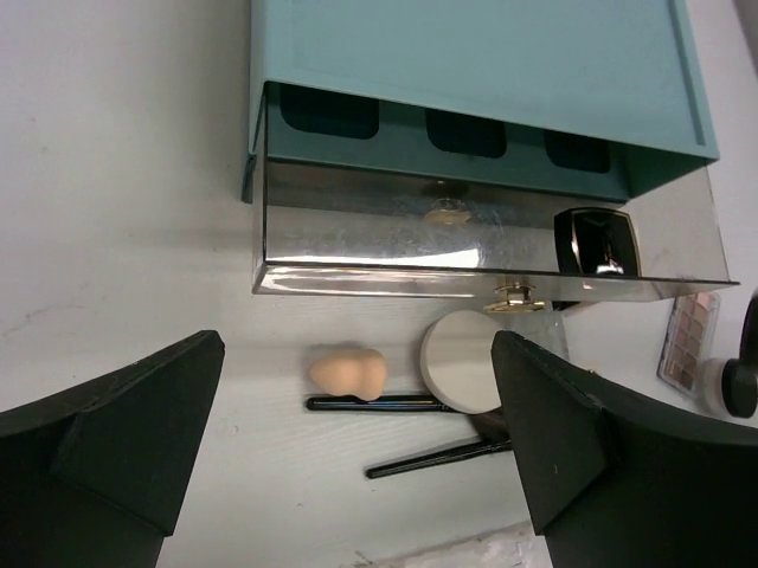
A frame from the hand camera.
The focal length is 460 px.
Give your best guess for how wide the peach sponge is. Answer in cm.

3.6 centimeters

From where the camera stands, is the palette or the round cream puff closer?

the round cream puff

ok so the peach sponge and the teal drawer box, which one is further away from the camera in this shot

the peach sponge

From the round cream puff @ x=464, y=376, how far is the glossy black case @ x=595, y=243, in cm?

14.7 centimeters

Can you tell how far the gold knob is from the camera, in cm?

29.3 centimeters

